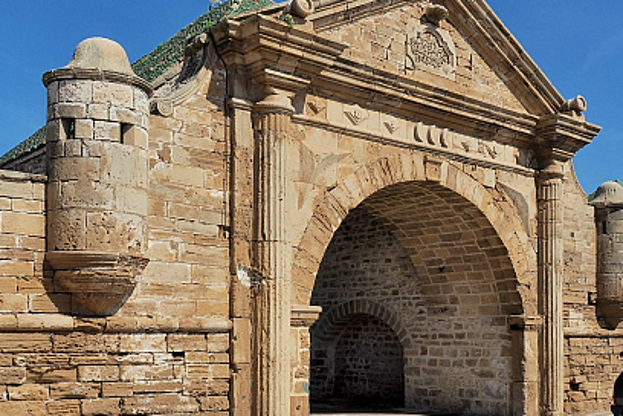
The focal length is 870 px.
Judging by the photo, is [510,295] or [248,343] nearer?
[248,343]

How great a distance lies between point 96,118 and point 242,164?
213 centimetres

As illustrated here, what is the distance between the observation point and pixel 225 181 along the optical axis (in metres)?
10.5

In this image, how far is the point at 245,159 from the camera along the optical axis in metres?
10.6

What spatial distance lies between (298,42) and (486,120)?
425 cm

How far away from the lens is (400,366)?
55.7ft

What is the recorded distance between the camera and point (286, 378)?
10.4 meters

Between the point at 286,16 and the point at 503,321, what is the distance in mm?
6608

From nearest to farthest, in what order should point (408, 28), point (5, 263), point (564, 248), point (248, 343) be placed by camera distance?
point (5, 263) → point (248, 343) → point (408, 28) → point (564, 248)

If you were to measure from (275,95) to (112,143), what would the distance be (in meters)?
2.45

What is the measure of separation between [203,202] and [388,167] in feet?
10.3

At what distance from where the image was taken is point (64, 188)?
886 cm

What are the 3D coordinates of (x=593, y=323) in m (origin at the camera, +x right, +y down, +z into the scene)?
(5.08, 2.08, 15.47)

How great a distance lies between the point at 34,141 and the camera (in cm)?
1517

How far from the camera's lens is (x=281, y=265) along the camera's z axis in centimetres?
1051

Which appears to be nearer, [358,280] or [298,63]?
[298,63]

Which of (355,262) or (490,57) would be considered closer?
(490,57)

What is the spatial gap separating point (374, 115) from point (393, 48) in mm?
1118

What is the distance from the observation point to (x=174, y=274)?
987cm

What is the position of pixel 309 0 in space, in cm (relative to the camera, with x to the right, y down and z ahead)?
(-3, -264, 1115)

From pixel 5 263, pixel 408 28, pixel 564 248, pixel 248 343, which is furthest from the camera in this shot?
pixel 564 248

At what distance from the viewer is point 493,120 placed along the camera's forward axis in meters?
13.8

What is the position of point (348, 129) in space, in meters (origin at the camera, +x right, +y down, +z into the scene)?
(0.51, -1.07, 11.80)
